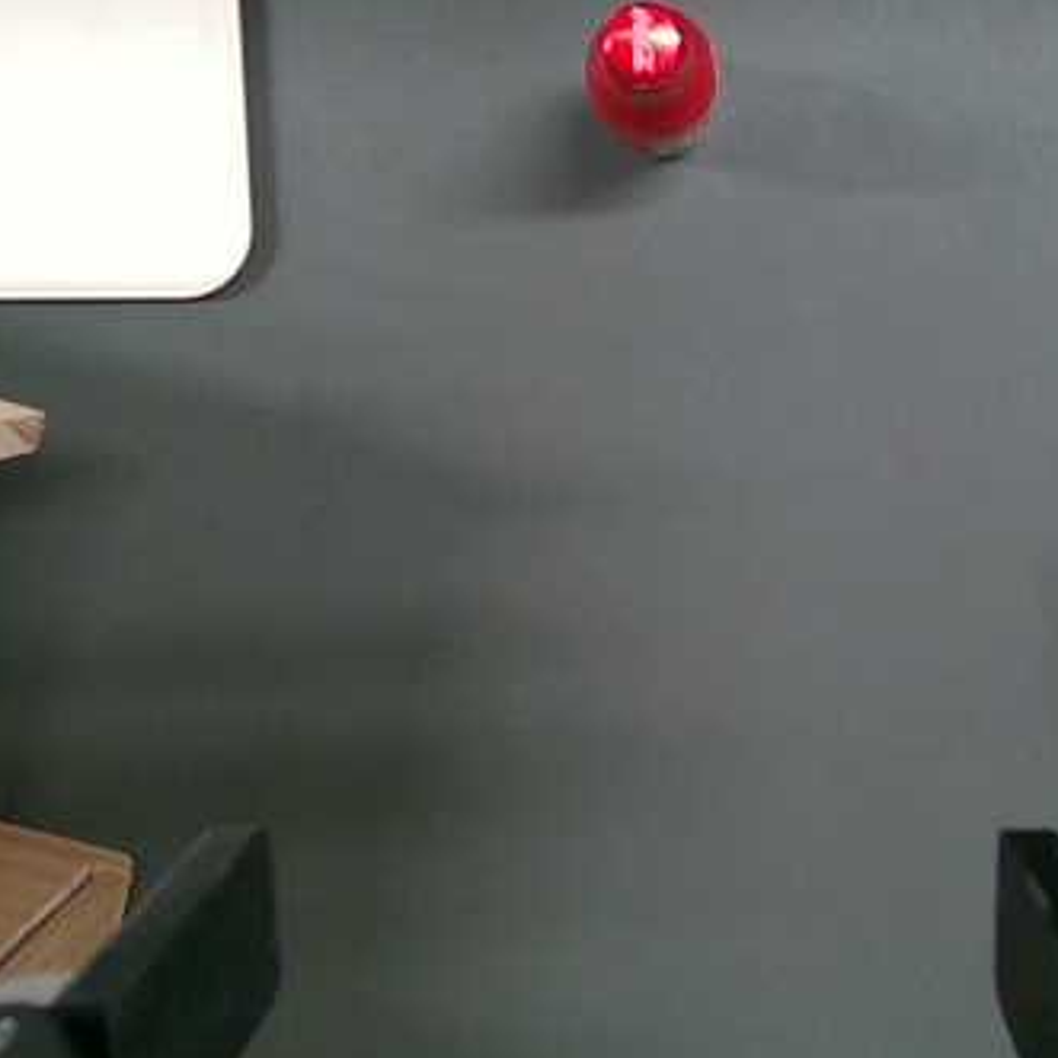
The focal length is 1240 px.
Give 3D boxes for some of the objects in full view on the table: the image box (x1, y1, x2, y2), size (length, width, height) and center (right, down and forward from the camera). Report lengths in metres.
- red bottle: [585, 0, 719, 160], [0.045, 0.044, 0.171], [0.051, -0.177, 0.491] m

